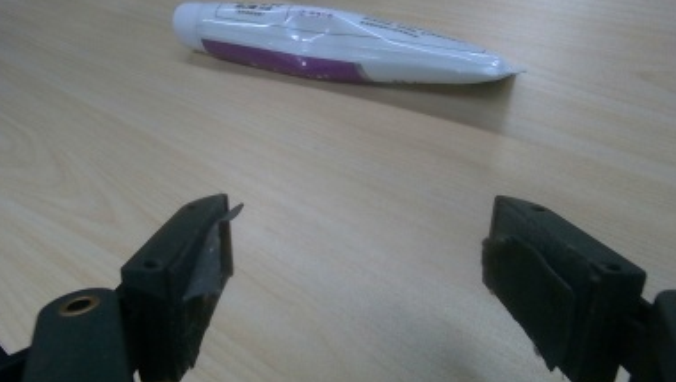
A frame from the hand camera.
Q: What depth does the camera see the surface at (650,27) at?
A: Roughly 21.2 cm.
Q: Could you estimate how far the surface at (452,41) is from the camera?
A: It's roughly 18.5 cm from the lens.
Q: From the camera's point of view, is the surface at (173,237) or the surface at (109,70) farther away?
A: The surface at (109,70), by depth.
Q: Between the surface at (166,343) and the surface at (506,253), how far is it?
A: Roughly 7.5 cm.
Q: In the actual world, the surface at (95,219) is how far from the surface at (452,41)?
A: Somewhere around 19.0 cm.
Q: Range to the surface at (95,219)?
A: About 18.0 cm.
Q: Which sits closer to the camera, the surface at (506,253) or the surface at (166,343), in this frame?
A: The surface at (166,343) is in front.
